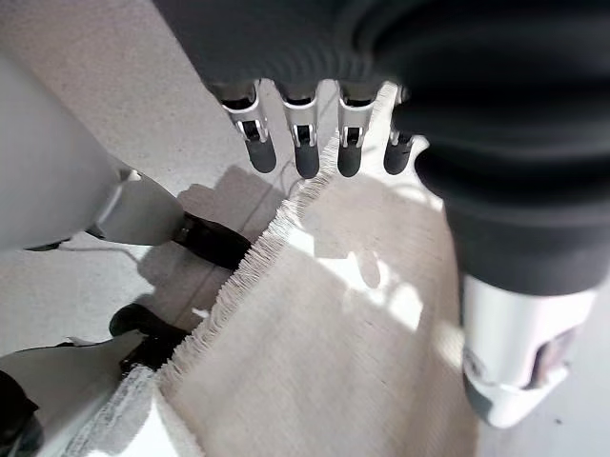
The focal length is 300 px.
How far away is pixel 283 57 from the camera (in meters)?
0.069

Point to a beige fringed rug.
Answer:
(324, 362)

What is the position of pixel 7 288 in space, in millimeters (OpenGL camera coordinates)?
(-595, -85, -580)

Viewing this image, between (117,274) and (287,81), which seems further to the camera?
(117,274)

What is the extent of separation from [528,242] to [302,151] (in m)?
0.131

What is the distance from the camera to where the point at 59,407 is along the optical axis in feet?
0.762

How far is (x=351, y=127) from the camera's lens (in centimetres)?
15.8

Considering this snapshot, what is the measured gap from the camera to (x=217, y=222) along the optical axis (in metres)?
0.620

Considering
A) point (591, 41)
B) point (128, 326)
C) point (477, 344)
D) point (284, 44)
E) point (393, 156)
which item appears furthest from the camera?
point (128, 326)

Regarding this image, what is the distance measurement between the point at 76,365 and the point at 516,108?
1.228 ft

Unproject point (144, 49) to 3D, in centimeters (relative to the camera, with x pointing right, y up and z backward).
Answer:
(-37.3, 43.7, -66.7)

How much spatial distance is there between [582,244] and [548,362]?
4.7 centimetres

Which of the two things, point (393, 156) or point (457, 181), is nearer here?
point (457, 181)

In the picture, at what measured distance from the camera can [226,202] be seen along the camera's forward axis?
62.5 centimetres

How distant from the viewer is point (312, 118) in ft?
0.487

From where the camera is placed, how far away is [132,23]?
67.8 centimetres

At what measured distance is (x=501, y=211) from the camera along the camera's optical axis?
60 millimetres

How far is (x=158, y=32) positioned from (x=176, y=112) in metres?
0.203
